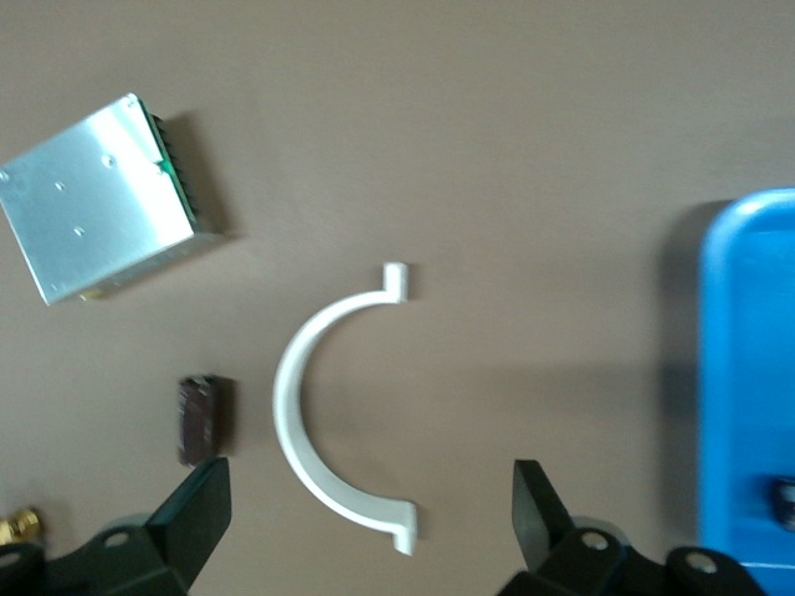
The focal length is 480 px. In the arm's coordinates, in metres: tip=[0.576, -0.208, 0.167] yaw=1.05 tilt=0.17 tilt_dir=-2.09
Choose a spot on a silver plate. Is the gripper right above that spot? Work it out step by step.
Silver plate: at (95, 199)
Going straight down, the gripper lands at: (428, 370)
Offset right in the picture ≈ -0.220 m
Offset up in the picture ≈ 0.122 m
Picture right, in the arm's axes = (cos(yaw), sin(yaw)) = (cos(1.05), sin(1.05)) = (0.498, 0.867)
Picture up, in the arm's axes = (-sin(yaw), cos(yaw)) = (-0.867, 0.498)
Move = offset right × picture right + offset up × picture up = -0.220 × (0.498, 0.867) + 0.122 × (-0.867, 0.498) = (-0.215, -0.130) m
New position = tip + move = (0.576, -0.208) + (-0.215, -0.130) = (0.361, -0.338) m
Distance to move = √((-0.215)² + (-0.130)²) = 0.251 m
Lined up (within 0.02 m)? 0.251 ≥ 0.02, so no
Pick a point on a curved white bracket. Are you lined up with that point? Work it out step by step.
Curved white bracket: at (393, 515)
Going straight down, the gripper lands at: (428, 370)
Offset right in the picture ≈ -0.025 m
Offset up in the picture ≈ -0.102 m
Picture right, in the arm's axes = (cos(yaw), sin(yaw)) = (cos(1.05), sin(1.05)) = (0.498, 0.867)
Picture up, in the arm's axes = (-sin(yaw), cos(yaw)) = (-0.867, 0.498)
Move = offset right × picture right + offset up × picture up = -0.025 × (0.498, 0.867) + (-0.102) × (-0.867, 0.498) = (0.076, -0.072) m
New position = tip + move = (0.576, -0.208) + (0.076, -0.072) = (0.652, -0.280) m
Distance to move = √(0.076² + (-0.072)²) = 0.105 m
Lined up (within 0.02 m)? 0.105 ≥ 0.02, so no
